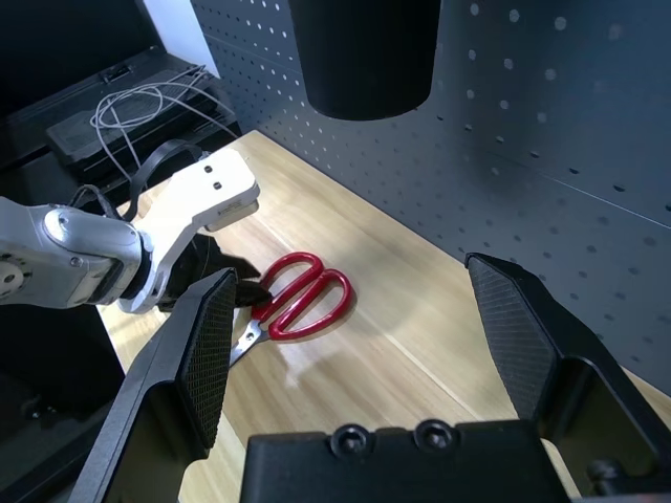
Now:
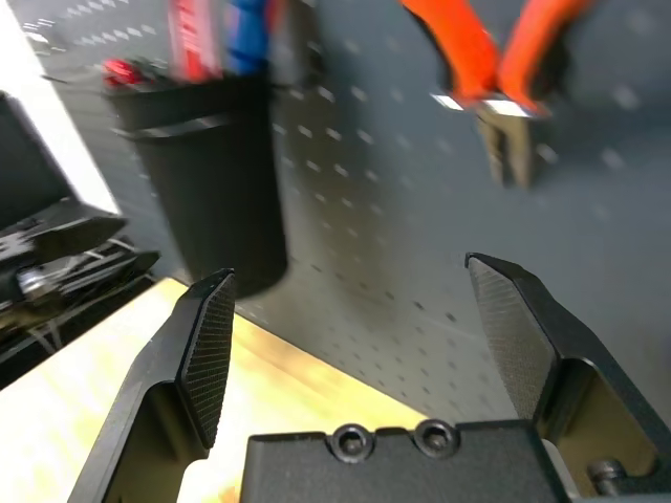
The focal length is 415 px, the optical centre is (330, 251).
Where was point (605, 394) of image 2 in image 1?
on the gripper
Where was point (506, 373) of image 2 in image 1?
on the gripper
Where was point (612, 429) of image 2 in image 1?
on the gripper
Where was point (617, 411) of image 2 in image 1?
on the gripper
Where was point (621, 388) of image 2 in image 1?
on the gripper
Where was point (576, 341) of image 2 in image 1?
on the gripper
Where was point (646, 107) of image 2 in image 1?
out of view
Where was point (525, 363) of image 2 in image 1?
on the gripper
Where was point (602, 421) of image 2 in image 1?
on the gripper
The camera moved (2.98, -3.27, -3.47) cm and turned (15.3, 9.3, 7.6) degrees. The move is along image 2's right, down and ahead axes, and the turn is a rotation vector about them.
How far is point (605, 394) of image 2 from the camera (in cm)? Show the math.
Same point in image 1: it moves with the camera, so can't triangulate
Estimated depth ≈ 6.8 cm
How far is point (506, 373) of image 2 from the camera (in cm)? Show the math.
Same point in image 1: it moves with the camera, so can't triangulate
Estimated depth ≈ 9.6 cm
